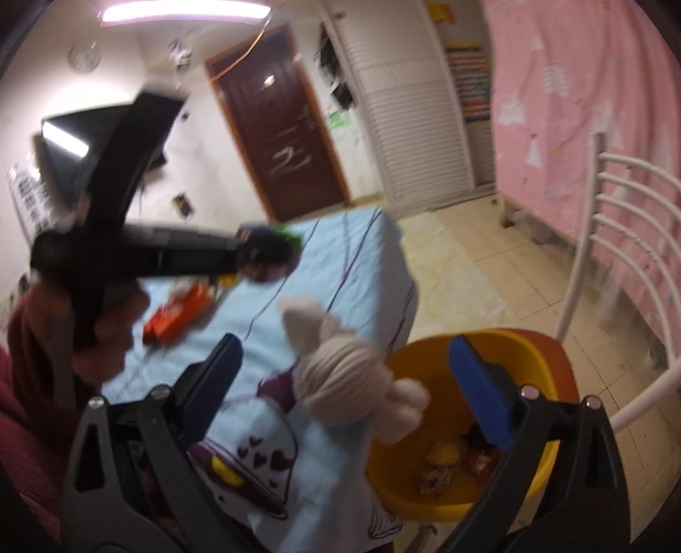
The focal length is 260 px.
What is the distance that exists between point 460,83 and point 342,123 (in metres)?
1.142

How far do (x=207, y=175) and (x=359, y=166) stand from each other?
148.4 cm

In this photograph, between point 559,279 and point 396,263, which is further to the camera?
point 559,279

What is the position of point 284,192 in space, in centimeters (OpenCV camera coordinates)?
(-62.2, -78.3, 257.3)

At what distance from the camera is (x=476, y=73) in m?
1.460

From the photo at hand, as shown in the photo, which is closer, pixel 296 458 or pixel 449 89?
pixel 296 458

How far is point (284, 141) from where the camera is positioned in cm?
230.1

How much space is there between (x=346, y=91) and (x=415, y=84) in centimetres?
51.0

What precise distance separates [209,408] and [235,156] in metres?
2.716

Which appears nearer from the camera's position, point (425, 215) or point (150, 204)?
point (150, 204)

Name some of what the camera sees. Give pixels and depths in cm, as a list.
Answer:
- orange packet (179, 319): 28.6 cm
- beige ribbed sock (341, 370): 12.7 cm

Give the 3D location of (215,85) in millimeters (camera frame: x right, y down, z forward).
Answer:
(-1263, -1780, 1863)

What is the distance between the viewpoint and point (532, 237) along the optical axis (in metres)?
1.311

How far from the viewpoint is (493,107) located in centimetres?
114.6

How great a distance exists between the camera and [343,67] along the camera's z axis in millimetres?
1458

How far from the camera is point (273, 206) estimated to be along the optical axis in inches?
104.10

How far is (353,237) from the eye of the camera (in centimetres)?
35.2

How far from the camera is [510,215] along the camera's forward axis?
147.0 centimetres
